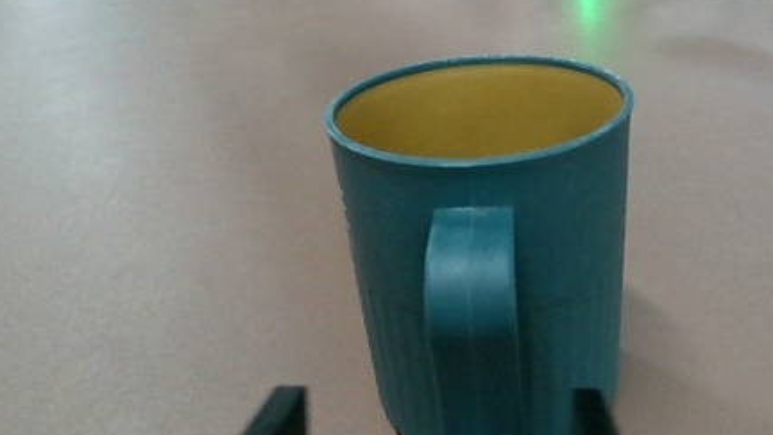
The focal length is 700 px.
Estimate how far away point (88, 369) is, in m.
0.24
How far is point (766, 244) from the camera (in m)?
0.29
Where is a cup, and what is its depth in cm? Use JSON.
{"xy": [485, 255], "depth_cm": 14.2}
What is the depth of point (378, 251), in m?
0.17
